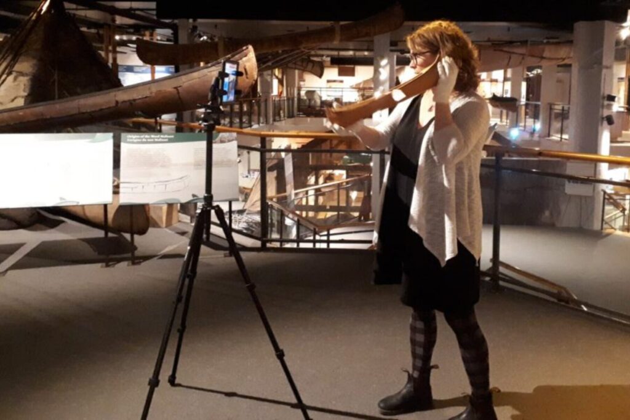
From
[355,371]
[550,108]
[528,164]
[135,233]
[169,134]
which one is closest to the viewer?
[355,371]

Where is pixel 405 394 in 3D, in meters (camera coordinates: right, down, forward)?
(0.33, 0.68, 2.58)

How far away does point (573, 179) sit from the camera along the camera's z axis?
3691 mm

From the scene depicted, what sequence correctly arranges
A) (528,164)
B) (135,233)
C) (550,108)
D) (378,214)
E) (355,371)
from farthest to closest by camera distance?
(550,108) → (528,164) → (135,233) → (355,371) → (378,214)

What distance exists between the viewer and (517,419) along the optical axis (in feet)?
8.35

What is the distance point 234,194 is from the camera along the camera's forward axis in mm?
4605

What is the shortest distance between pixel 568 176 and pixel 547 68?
16.2 m

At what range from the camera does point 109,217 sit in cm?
542

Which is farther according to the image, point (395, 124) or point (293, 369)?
point (293, 369)

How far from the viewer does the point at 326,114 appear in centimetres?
223

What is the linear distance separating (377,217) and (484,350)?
22.5 inches

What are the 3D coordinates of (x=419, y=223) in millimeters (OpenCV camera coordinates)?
(333, 43, 2205)

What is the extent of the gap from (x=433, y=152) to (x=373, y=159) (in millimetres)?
8268

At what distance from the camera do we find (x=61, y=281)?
425 cm

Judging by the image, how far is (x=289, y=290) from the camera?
408 centimetres

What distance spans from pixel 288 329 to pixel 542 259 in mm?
3700

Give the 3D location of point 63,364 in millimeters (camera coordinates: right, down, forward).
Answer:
(-1099, 676, 3031)

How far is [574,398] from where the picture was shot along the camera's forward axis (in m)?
2.72

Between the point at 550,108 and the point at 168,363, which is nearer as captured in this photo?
the point at 168,363

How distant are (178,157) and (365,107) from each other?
2.48 meters

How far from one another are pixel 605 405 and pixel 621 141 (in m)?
14.9

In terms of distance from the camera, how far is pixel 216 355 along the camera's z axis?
10.2 ft

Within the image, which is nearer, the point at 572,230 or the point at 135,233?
the point at 135,233
